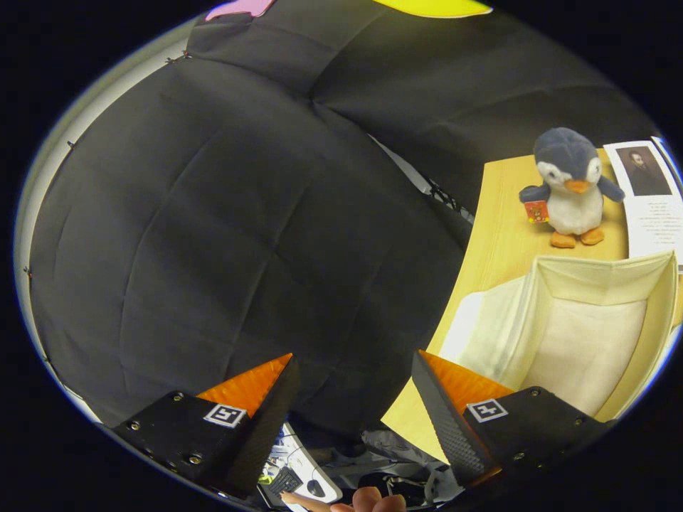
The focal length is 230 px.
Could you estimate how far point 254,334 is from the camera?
0.59 m

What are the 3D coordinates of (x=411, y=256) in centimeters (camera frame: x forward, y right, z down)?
(83.4, 26.2, 0.1)

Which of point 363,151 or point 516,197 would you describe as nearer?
point 516,197

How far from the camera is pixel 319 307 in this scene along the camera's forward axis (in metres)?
0.70

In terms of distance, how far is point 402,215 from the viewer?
0.82m

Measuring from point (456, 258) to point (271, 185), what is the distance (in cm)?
82.5

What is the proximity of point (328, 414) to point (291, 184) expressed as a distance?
1065mm

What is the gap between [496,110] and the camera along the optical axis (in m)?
0.34

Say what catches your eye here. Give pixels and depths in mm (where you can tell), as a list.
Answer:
- printed sheet (657, 206)
- wooden table (504, 235): 382 mm
- penguin (570, 186)

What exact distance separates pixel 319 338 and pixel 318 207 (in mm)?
477

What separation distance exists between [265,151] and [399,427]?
834 mm

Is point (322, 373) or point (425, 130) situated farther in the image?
point (322, 373)

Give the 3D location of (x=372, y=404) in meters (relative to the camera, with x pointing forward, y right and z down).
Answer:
(0.868, 0.136, 0.821)

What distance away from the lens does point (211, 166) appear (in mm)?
495

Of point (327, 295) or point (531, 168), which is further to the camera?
point (327, 295)

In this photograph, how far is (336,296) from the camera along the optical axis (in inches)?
28.70

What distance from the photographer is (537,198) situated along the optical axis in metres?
0.24

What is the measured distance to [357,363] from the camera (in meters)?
0.81
